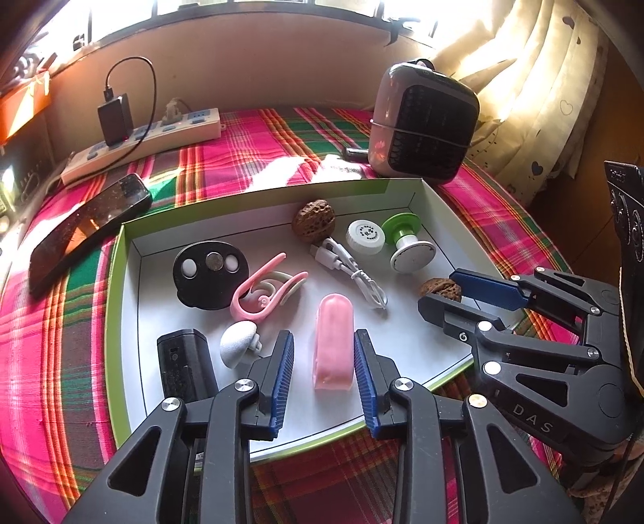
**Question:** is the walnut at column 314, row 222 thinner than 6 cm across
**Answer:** yes

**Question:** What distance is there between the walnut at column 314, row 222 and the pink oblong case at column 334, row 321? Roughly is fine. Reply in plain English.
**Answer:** Straight-line distance, the walnut at column 314, row 222 to the pink oblong case at column 334, row 321: 7 cm.

